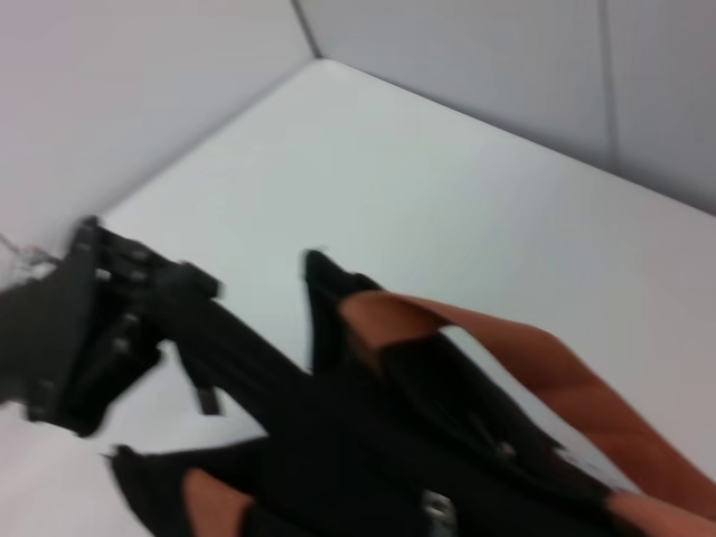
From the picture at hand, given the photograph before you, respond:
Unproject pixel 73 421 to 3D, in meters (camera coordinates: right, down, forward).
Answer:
(-0.106, 0.055, 0.249)

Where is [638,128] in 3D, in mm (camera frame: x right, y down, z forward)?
(194, -101, 486)

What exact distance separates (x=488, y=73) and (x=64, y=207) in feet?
1.485

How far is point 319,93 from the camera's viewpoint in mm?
745

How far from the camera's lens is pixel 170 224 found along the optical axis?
678mm

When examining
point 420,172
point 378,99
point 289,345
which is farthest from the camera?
point 378,99

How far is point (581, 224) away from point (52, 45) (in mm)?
501

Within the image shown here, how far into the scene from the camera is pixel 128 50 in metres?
0.679

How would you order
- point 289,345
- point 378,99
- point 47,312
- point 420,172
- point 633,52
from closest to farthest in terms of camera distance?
1. point 47,312
2. point 633,52
3. point 289,345
4. point 420,172
5. point 378,99

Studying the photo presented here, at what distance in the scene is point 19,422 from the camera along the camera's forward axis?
568mm

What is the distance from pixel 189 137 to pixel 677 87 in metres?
0.515

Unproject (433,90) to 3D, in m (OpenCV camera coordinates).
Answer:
(0.066, -0.174, 0.658)

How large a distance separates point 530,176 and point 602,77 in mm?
103

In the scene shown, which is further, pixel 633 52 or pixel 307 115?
pixel 307 115

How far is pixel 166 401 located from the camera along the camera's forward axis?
0.532 metres

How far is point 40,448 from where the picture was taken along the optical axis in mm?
544

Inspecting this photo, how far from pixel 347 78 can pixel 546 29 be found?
0.302 metres

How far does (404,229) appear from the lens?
0.566 m

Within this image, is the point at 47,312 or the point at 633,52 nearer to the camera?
the point at 47,312

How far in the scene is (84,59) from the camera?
0.659m

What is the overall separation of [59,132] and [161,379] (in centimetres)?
29.3

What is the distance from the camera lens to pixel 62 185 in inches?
27.61
